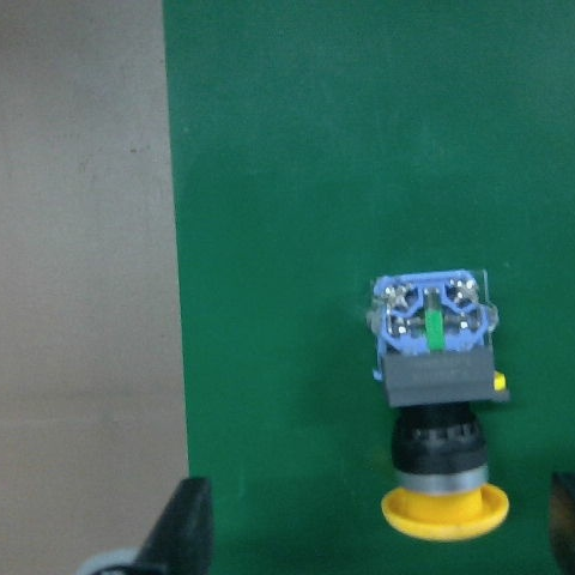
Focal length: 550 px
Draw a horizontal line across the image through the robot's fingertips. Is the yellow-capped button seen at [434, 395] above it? yes
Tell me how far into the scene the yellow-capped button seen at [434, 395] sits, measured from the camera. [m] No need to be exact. 0.17 m
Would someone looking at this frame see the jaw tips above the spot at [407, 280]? no
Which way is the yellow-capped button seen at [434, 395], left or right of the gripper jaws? right
